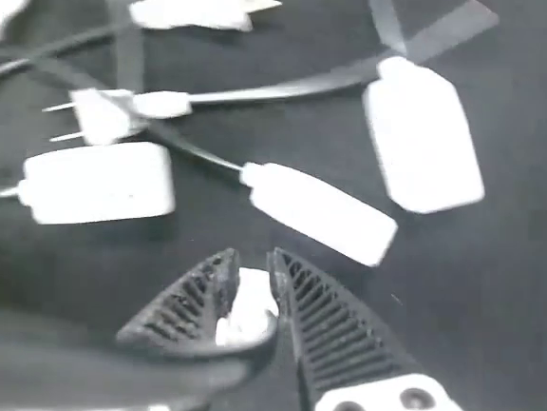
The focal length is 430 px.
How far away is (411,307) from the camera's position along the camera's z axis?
19.8 centimetres

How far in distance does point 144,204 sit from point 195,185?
23 mm

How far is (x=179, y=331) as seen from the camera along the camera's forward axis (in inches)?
3.77

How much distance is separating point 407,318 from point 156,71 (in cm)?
15.9

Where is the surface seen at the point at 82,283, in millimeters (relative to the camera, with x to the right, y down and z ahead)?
(-86, 35, 196)

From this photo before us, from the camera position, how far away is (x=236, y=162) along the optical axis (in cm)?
19.4

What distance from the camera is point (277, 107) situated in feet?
0.634

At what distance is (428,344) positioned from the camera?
7.82 inches

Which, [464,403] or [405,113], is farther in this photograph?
[464,403]

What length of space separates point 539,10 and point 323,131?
11.2 centimetres

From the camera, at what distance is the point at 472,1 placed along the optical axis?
0.631 feet

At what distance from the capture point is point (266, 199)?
0.175 m

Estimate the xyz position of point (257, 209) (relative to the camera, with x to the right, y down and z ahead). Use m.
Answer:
(-0.007, 0.002, 0.195)

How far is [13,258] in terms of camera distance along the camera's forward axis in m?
0.194

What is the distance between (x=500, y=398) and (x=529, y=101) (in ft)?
0.451

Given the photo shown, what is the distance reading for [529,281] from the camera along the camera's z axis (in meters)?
0.198

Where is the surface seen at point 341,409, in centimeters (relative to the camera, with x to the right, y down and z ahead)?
(1.2, 3.6, 7.6)

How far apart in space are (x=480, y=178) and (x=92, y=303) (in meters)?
0.184

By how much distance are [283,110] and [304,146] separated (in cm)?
1.9
